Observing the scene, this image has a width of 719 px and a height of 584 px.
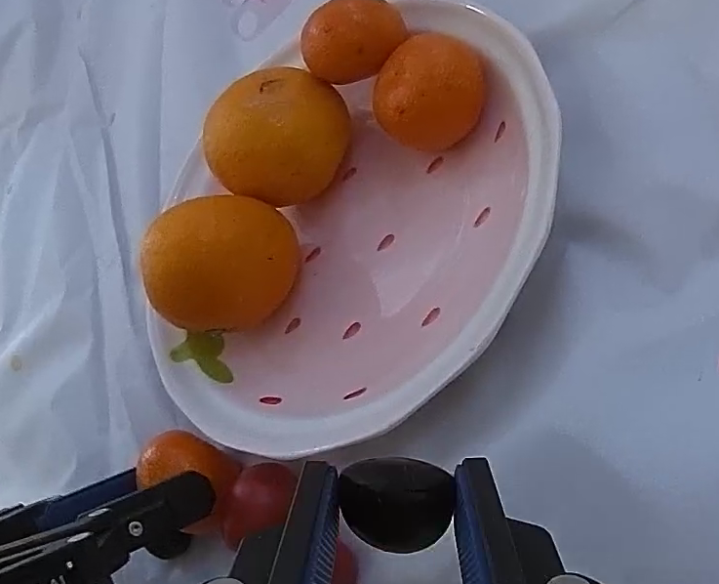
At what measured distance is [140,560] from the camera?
24.6cm

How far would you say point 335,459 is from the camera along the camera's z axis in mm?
209

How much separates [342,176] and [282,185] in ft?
0.107

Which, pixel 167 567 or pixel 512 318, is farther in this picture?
pixel 167 567

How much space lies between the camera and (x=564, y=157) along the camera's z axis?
0.191m

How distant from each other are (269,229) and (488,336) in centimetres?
10.1

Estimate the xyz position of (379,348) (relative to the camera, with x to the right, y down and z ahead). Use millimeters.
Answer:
(7, 20, 219)

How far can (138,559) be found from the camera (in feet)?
0.811

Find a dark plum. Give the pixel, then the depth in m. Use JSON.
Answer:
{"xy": [398, 503], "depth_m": 0.119}

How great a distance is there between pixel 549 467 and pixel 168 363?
166 mm

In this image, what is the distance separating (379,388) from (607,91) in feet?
0.424

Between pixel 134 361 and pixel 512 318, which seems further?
pixel 134 361

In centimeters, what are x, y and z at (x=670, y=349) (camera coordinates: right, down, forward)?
(8.6, 1.5, 15.0)

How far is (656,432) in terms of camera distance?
143 millimetres

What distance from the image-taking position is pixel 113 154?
1.172 ft

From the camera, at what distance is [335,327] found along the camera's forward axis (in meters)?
0.237

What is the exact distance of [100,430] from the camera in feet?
0.934

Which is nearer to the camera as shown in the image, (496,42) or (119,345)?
(496,42)
